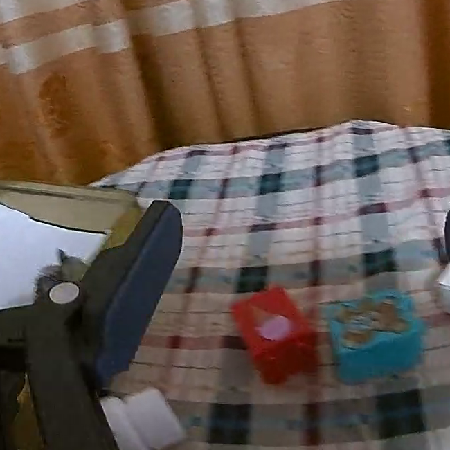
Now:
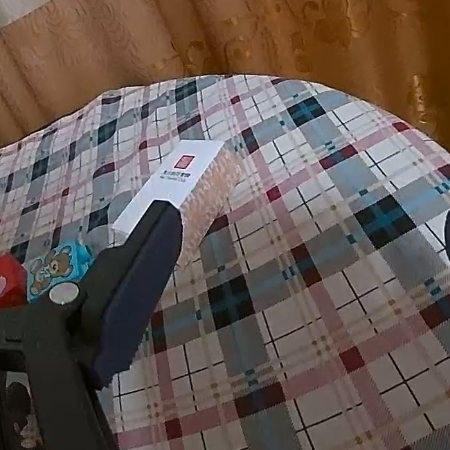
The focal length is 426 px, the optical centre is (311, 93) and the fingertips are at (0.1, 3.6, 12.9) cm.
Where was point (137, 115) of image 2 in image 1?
[404, 158]
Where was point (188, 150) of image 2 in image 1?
out of view
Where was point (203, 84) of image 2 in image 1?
out of view
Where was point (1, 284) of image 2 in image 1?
[280, 324]
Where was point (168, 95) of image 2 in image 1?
[438, 145]
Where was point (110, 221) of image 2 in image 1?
[402, 269]
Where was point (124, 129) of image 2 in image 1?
[392, 169]
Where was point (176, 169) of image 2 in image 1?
out of view
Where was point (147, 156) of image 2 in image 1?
[433, 206]
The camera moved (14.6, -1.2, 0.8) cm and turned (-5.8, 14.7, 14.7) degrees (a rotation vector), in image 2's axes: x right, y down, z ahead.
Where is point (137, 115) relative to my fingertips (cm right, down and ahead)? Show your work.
Match in image 1: (404, 158)
Lens distortion: too large to triangulate
Estimated depth ≈ 34.9 cm
Right of the camera ≈ -15.2 cm
Down from the camera ≈ 1.9 cm
From the fingertips = (right, down, depth) - fingertips = (-15.2, 1.9, 34.9) - (0.1, 3.6, 12.9) = (-15.3, -1.7, 22.0) cm
Between the fingers? no
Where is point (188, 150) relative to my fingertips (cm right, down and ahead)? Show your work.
Match in image 1: out of view, so can't triangulate
Estimated depth ≈ 25.0 cm
Right of the camera ≈ -7.5 cm
Down from the camera ≈ 3.5 cm
From the fingertips = (right, down, depth) - fingertips = (-7.5, 3.5, 25.0) - (0.1, 3.6, 12.9) = (-7.6, -0.1, 12.1) cm
Between the fingers? no
